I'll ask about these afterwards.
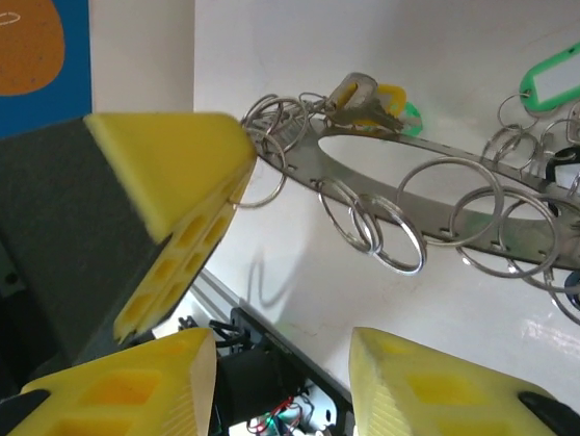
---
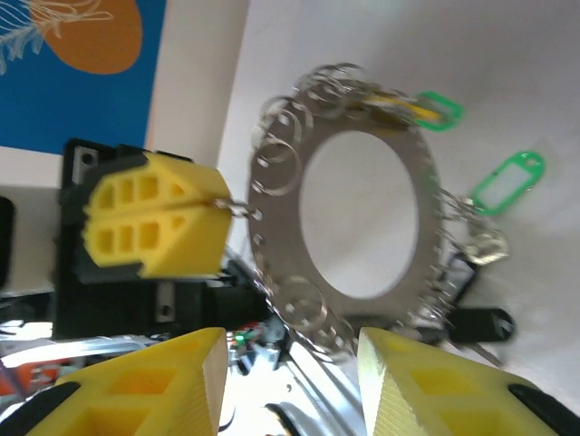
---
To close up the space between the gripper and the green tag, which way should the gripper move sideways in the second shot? right
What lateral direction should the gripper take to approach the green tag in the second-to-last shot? right
